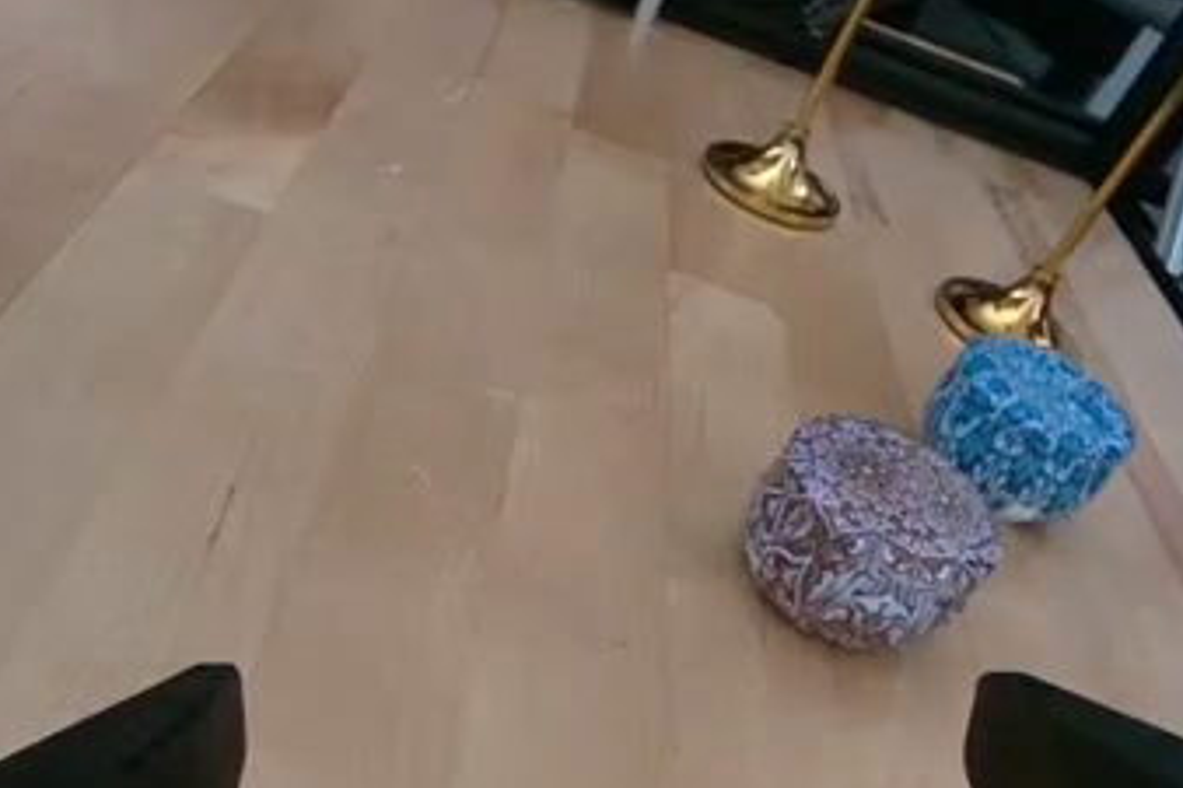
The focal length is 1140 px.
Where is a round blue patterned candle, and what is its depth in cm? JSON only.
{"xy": [1027, 422], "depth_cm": 36.6}
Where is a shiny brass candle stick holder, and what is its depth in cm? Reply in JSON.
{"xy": [761, 176], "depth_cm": 51.8}
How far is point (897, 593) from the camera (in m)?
0.290
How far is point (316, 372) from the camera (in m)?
0.325
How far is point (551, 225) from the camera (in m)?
0.439
